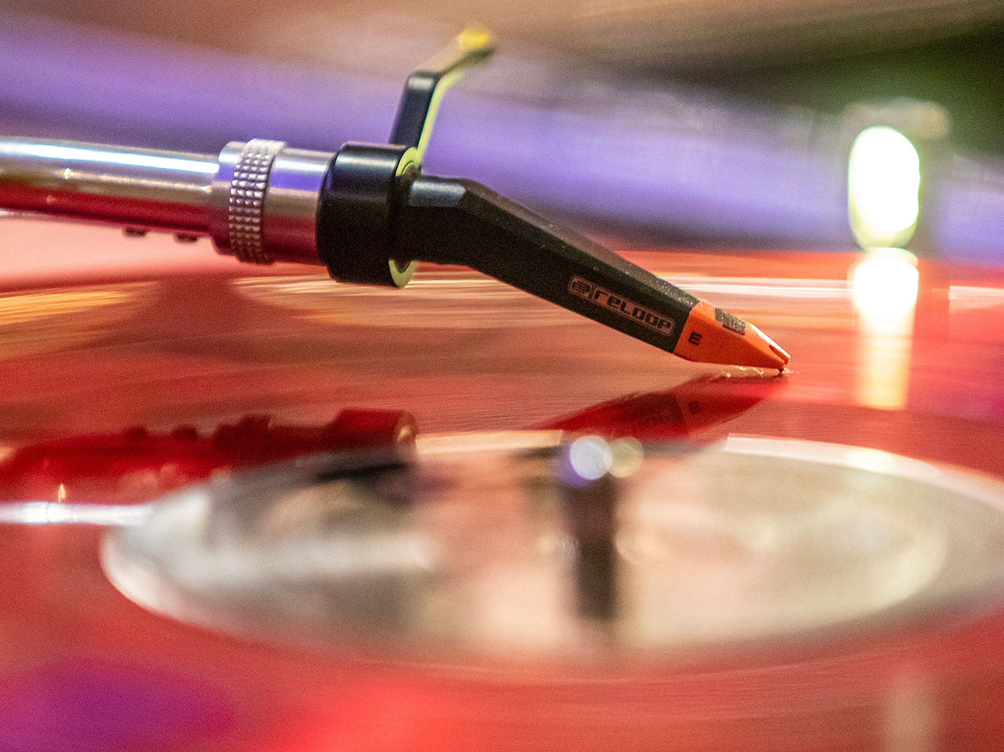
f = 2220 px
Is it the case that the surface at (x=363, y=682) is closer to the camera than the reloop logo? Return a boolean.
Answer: true
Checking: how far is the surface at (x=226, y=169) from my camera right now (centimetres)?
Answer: Depth: 24.2 cm.
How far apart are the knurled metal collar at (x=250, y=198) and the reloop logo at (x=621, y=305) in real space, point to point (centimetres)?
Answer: Somewhere around 4.2 cm.
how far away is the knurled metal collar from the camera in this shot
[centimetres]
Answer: Somewhere near 23.9 cm.
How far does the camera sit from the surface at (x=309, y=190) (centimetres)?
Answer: 23.8 cm or so.
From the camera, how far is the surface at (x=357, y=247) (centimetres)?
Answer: I'd estimate 23.6 cm.
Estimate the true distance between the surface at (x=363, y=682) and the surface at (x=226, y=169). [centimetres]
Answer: Around 9.3 cm, point to point.
